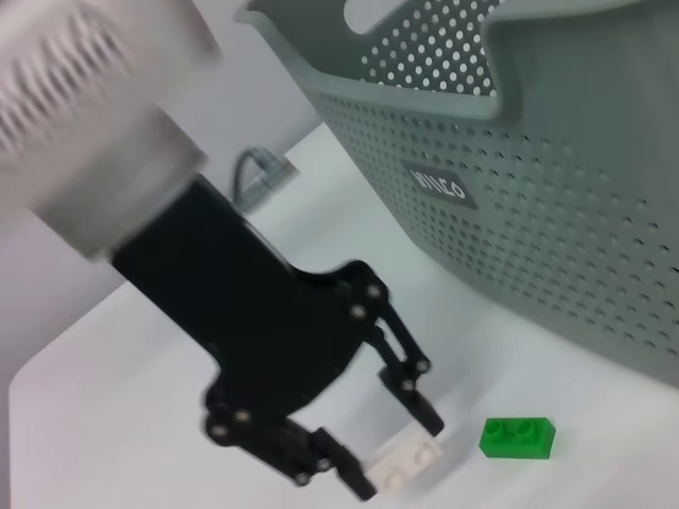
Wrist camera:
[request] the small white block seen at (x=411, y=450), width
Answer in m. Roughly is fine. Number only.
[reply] 0.02
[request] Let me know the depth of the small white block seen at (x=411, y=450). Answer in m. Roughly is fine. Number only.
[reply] 0.33
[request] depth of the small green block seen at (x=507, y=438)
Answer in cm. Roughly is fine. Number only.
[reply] 33
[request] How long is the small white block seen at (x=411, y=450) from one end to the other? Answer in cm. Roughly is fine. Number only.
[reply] 3
